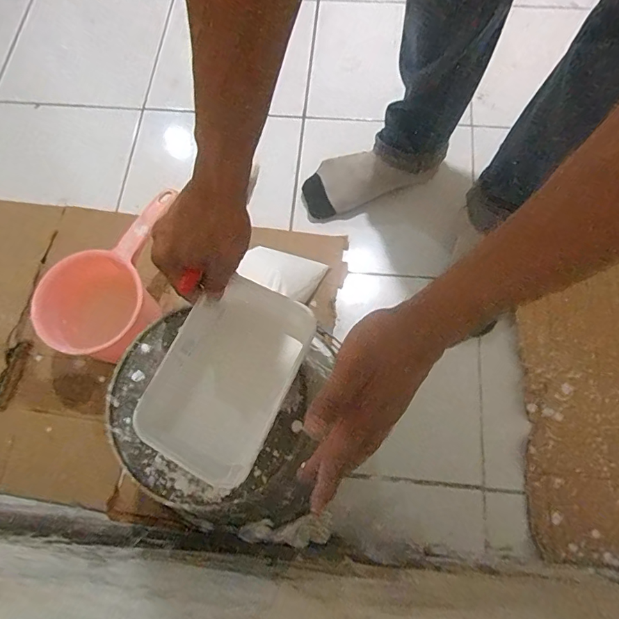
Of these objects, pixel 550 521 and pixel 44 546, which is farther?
pixel 550 521

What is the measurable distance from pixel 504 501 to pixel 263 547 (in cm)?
31.8

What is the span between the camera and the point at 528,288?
0.292 meters

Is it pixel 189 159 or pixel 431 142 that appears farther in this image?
pixel 189 159

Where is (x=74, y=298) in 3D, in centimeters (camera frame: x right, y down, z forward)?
(-30.5, -1.4, 57.4)

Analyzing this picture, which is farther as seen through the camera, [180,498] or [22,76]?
[22,76]

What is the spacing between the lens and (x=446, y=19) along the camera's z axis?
1.590 ft

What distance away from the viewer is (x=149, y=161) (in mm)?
770

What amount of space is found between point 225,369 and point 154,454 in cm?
10.2

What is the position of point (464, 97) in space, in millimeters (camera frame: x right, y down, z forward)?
(205, -281, 586)

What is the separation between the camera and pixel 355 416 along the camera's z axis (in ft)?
1.062

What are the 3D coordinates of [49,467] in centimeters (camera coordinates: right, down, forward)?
(-36.5, 22.1, 61.9)

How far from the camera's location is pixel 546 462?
591mm

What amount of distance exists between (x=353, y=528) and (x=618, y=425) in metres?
0.389

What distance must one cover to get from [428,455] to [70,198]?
69.6 centimetres

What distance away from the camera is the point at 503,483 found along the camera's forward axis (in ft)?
1.934

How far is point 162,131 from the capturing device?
78.3 centimetres

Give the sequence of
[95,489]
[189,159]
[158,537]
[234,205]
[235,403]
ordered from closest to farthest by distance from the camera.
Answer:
[234,205]
[235,403]
[158,537]
[95,489]
[189,159]

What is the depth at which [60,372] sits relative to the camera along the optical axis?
64.7cm

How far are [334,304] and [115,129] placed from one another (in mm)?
521

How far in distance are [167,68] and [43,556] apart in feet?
2.592

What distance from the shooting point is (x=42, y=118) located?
79.7 cm

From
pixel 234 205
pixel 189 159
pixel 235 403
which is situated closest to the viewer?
pixel 234 205
